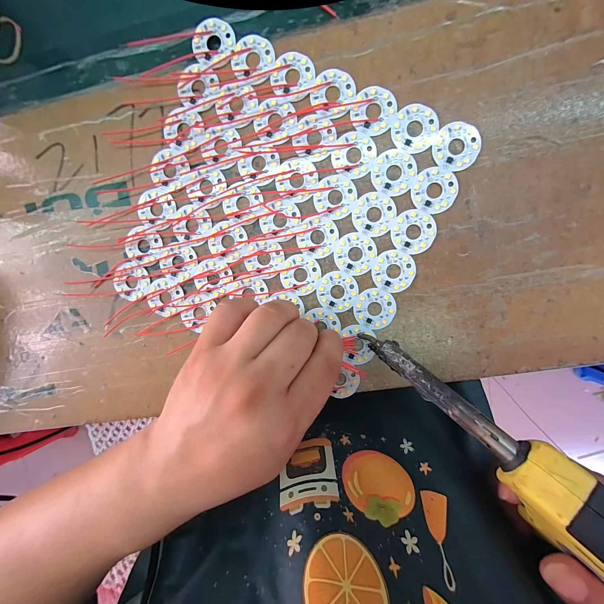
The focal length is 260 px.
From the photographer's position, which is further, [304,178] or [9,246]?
[9,246]

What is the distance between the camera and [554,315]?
18.6 cm

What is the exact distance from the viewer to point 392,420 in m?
0.22

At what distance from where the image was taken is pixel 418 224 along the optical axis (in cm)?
18.5

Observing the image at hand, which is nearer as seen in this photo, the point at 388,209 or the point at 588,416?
the point at 388,209

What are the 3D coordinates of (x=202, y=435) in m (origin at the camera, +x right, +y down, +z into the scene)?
(-0.049, 0.065, 0.127)

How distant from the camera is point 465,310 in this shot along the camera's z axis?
0.626 feet

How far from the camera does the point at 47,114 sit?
0.20 m

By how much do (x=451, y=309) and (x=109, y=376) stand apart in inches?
11.18

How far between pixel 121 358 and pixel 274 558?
183mm

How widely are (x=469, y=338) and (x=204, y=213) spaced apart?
221 millimetres

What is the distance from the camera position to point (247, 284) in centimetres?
20.2

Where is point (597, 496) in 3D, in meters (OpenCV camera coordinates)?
(0.128, 0.084, 0.112)

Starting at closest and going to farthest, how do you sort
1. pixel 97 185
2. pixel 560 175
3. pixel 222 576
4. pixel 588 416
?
pixel 222 576 → pixel 560 175 → pixel 97 185 → pixel 588 416

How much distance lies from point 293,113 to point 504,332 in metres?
0.22

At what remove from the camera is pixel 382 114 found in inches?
7.01

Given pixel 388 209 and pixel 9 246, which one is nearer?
pixel 388 209

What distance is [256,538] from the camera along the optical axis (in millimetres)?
165

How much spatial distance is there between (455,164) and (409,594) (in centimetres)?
25.7

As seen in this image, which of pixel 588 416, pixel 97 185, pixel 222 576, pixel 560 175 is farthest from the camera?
pixel 588 416

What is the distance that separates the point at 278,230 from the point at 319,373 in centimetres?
10.9

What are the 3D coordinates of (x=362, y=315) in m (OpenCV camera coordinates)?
(0.046, 0.011, 0.196)

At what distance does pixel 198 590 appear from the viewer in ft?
0.48
